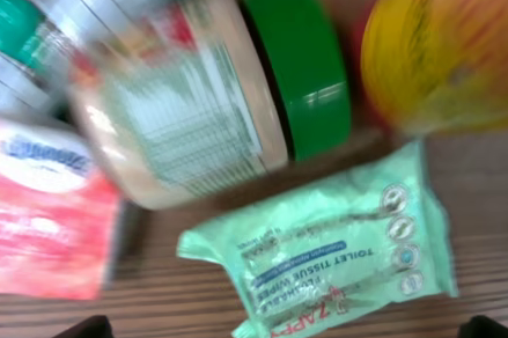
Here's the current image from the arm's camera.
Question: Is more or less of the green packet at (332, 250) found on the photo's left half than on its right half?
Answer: less

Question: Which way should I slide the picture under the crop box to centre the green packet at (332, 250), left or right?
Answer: left

